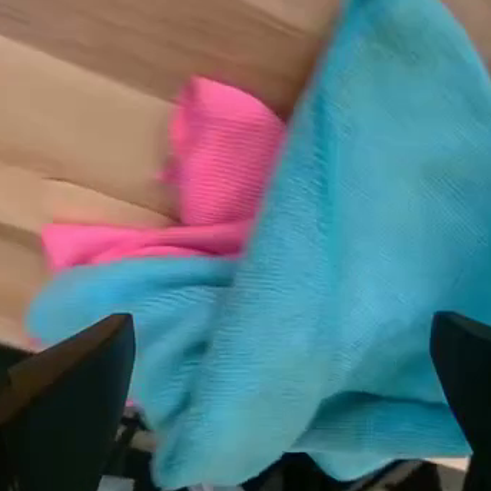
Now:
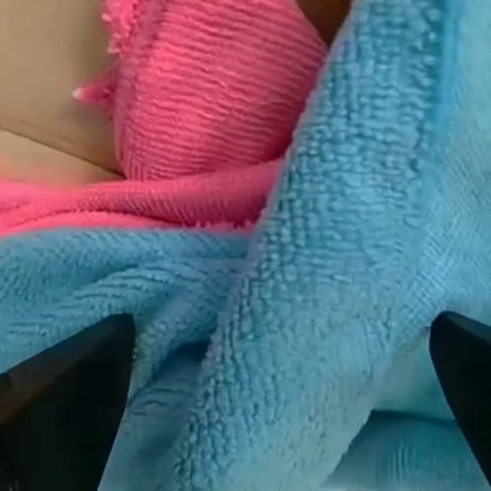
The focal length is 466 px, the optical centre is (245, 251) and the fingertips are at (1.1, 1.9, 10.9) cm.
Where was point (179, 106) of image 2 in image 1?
[213, 183]
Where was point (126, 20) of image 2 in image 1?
[179, 136]
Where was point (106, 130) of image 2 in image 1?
[172, 197]
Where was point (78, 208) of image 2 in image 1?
[156, 243]
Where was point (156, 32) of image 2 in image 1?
[196, 141]
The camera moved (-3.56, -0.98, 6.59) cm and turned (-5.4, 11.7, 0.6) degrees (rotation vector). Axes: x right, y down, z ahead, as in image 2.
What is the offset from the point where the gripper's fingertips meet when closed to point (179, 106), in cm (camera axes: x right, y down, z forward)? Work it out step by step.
In image 1: (213, 183)
Lens distortion: small
Corrected for the turn = (213, 183) rotated by (5.4, -11.7, -0.6) degrees = (112, 135)
Disparity in x = 112 - 179 = -67 px
Pixels from centre = 112 - 245 = -133 px
Depth = (focal length · move right - pixels from centre · move ahead) / disparity = (466 · (-3.56) - (-133) · 6.59) / (-67) = (-1658.96 - (-876.47)) / (-67) = -782.49 / (-67) = 11.7 cm
Right of the camera = (x - centre x) · depth / focal length = (179 - 245) · 11.7 / 466 = -1.7 cm
Down from the camera = (y - centre y) · depth / focal length = (106 - 251) · 11.7 / 466 = -3.6 cm
Offset = (right, down, depth) - fingertips = (-1.7, -3.6, 11.7) - (1.1, 1.9, 10.9) = (-2.8, -5.5, 0.8) cm
If I closed now, would that point be between the fingertips? no
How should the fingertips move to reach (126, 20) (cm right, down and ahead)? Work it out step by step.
In image 1: (179, 136)
Lens distortion: small
Corrected for the turn = (179, 136) rotated by (5.4, -11.7, -0.6) degrees = (72, 82)
Disparity in y = 82 - 20 = 62 px
Pixels from centre = 82 - 251 = -169 px
Depth = (focal length · move down - pixels from centre · move ahead) / disparity = (466 · (-0.98) - (-169) · 6.59) / 62 = (-456.68 - (-1113.71)) / 62 = 657.03 / 62 = 10.6 cm
Right of the camera = (x - centre x) · depth / focal length = (126 - 245) · 10.6 / 466 = -2.7 cm
Down from the camera = (y - centre y) · depth / focal length = (20 - 251) · 10.6 / 466 = -5.3 cm
Offset = (right, down, depth) - fingertips = (-2.7, -5.3, 10.6) - (1.1, 1.9, 10.9) = (-3.8, -7.2, -0.3) cm
If I closed now, would that point be between the fingertips? no
